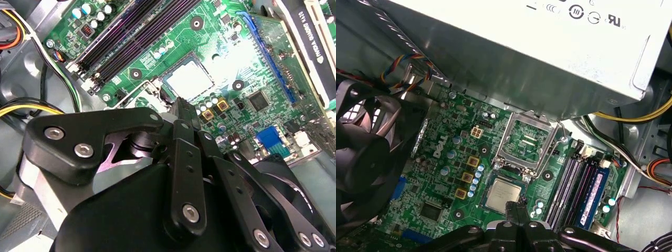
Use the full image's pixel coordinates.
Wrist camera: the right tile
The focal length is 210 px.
Between the cpu at pixel (505,191) and the white label at pixel (546,42), the one that comes first in depth is the white label.
Comparing the green motherboard at pixel (440,173) and the black fan at pixel (363,152), the more distant object is the green motherboard.
Seen from the camera, the point at (554,153) lies at a depth of 23 centimetres.
The black fan at pixel (363,152) lies at a distance from the cpu at pixel (505,191) of about 14 centimetres.
Weighing the point at (556,100) against the point at (438,22) for camera distance, the nearer is the point at (438,22).
